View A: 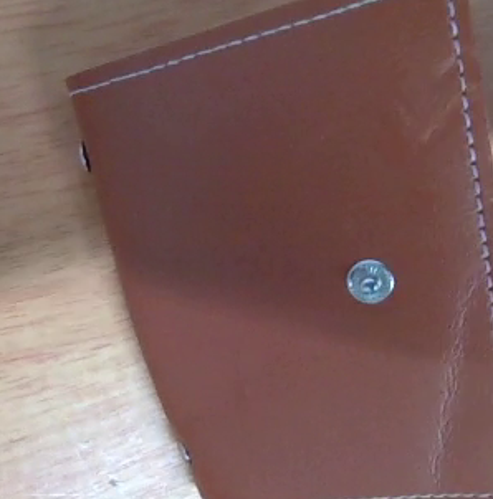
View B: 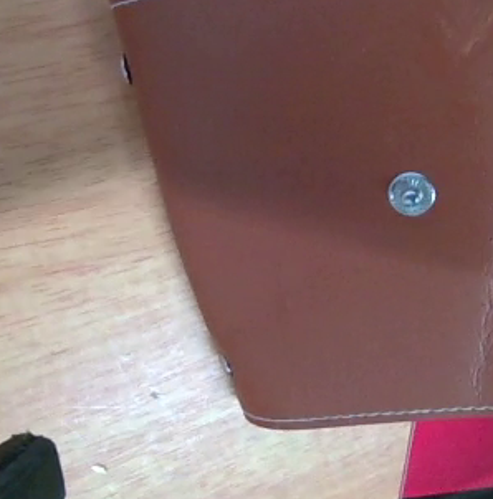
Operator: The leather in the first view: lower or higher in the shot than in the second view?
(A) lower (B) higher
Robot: (A) lower
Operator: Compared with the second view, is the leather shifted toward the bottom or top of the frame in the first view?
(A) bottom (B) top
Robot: (A) bottom
